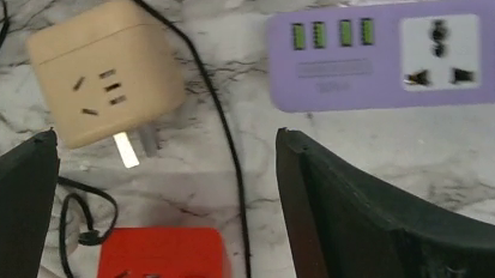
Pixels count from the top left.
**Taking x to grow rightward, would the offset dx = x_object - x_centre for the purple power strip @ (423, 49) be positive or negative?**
positive

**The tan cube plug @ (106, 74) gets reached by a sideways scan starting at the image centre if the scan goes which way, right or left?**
left

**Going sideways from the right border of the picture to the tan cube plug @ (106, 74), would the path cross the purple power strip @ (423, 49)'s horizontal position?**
yes

